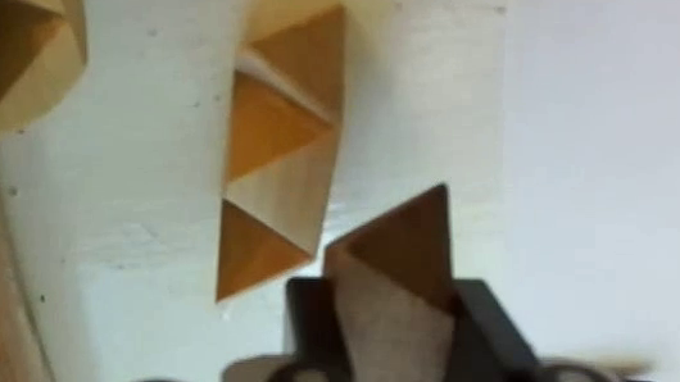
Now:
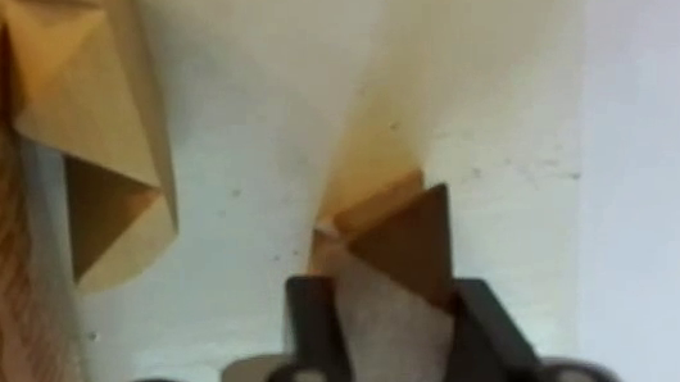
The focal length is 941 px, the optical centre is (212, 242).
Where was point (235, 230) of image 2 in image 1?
[153, 73]
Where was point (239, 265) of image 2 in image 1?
[159, 112]
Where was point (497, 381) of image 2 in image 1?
on the gripper
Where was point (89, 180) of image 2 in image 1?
out of view
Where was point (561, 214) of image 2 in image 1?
[485, 52]
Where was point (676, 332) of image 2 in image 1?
[601, 177]
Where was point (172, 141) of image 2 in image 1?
out of view
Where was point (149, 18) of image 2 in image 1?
out of view
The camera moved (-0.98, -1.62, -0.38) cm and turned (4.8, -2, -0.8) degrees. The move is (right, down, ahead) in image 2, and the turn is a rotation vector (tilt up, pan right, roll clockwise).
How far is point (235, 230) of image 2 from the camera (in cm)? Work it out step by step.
Match in image 1: (153, 73)
Lens distortion: small
Without the rotation = (153, 73) rotated by (-4.8, 2, 0.8) degrees = (188, 153)
Parallax in y = 153 − 230 = -77 px
Pixels from centre = 153 − 242 = -89 px
Depth = (focal length × move down − pixels from centre × move ahead) ÷ parallax = (941 × (-1.62) − (-89) × (-0.38)) ÷ (-77) = (-1524.42 − 33.82) ÷ (-77) = -1558.24 ÷ (-77) = 20.2 cm
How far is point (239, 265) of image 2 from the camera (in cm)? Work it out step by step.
Match in image 1: (159, 112)
Lens distortion: small
Without the rotation = (159, 112) rotated by (-4.8, 2, 0.8) degrees = (193, 191)
Parallax in y = 191 − 265 = -74 px
Pixels from centre = 191 − 242 = -51 px
Depth = (focal length × move down − pixels from centre × move ahead) ÷ parallax = (941 × (-1.62) − (-51) × (-0.38)) ÷ (-74) = (-1524.42 − 19.38) ÷ (-74) = -1543.8 ÷ (-74) = 20.9 cm
